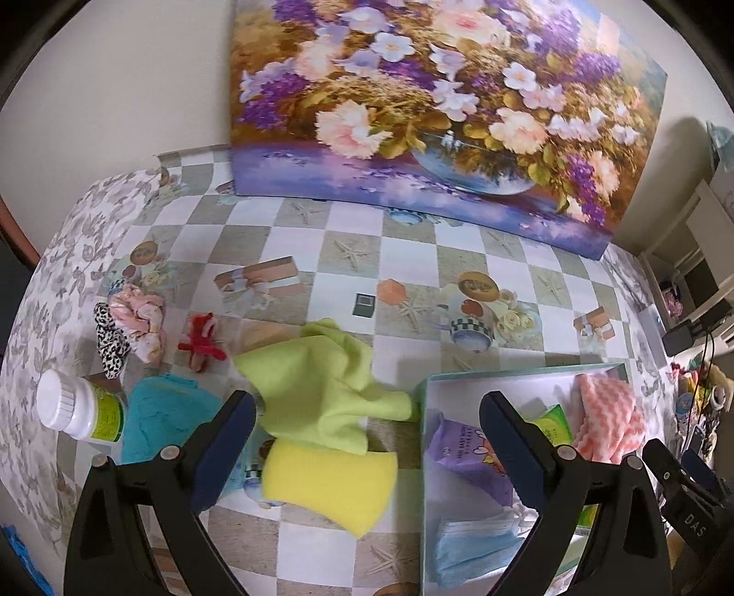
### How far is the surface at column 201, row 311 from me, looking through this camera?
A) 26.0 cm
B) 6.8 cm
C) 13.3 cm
A)

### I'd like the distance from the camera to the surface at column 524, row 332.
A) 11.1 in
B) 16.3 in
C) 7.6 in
A)

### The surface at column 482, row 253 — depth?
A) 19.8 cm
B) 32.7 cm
B)

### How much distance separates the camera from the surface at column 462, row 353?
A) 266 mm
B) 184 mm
A)

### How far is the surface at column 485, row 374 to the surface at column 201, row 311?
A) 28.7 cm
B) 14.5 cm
A)

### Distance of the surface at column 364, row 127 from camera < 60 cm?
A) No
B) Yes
B)

